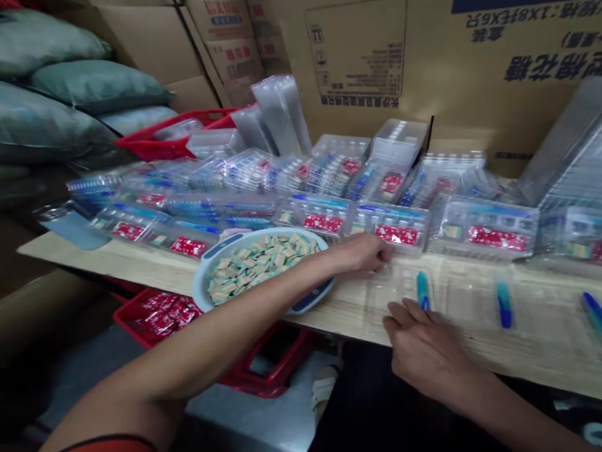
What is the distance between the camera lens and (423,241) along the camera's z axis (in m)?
0.433

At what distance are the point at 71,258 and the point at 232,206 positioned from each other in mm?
464

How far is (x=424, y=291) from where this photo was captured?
1.311ft

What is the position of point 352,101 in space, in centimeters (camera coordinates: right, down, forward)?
(14.1, -44.6, 66.0)

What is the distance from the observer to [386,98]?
60.1 cm

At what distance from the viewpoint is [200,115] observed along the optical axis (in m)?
1.245

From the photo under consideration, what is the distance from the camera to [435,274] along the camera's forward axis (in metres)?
0.437

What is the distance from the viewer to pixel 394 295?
0.418 m

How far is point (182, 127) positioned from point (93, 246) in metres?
0.718

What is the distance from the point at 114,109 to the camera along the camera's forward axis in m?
1.058

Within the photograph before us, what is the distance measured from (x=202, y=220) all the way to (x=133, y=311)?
341 mm

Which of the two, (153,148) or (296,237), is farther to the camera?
(153,148)

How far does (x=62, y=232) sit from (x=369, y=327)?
75.3 cm

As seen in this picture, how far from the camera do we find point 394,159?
56.8 cm

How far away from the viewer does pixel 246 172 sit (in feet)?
2.266

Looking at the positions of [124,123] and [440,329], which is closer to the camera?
[440,329]

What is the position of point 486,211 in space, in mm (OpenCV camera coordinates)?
(309, -31, 381)

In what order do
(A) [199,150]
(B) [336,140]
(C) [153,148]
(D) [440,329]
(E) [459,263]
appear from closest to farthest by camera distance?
1. (D) [440,329]
2. (E) [459,263]
3. (B) [336,140]
4. (A) [199,150]
5. (C) [153,148]

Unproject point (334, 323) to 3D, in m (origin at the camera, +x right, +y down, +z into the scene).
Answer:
(0.056, 0.202, 0.407)

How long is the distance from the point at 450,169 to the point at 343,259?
46.4 cm

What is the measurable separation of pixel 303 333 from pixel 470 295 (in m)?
0.619

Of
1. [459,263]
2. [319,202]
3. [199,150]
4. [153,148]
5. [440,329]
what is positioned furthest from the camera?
[153,148]
